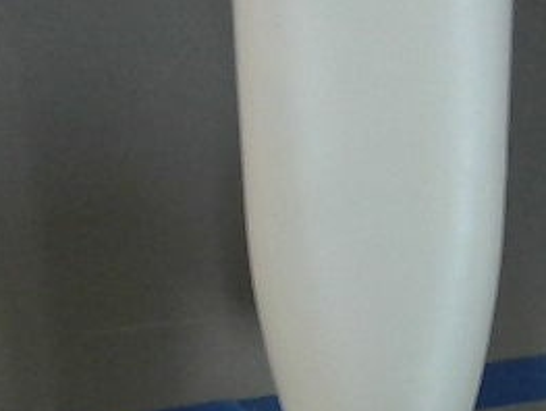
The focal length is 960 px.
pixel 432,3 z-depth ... 0.130 m.
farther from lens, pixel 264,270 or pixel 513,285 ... Pixel 513,285.
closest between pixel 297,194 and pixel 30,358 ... Pixel 297,194.
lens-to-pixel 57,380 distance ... 0.199 m.
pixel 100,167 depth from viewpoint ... 0.192 m.
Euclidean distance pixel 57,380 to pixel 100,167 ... 0.045 m.
